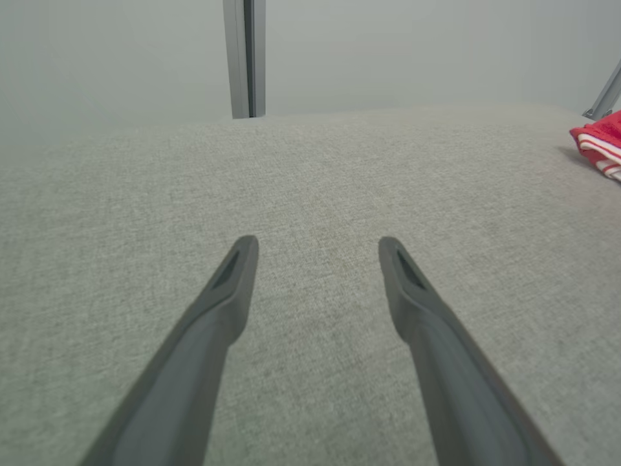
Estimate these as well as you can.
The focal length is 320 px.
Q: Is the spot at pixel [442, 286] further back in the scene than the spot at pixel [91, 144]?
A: nope
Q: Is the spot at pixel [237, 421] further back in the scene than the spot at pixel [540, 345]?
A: nope
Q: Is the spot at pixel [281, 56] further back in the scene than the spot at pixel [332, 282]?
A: yep
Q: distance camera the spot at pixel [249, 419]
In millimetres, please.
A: about 102 mm
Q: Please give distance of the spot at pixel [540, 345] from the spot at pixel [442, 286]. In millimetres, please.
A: about 45 mm
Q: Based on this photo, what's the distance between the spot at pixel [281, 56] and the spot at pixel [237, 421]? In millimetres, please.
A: about 578 mm
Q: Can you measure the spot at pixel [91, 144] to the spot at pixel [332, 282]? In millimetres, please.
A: about 206 mm
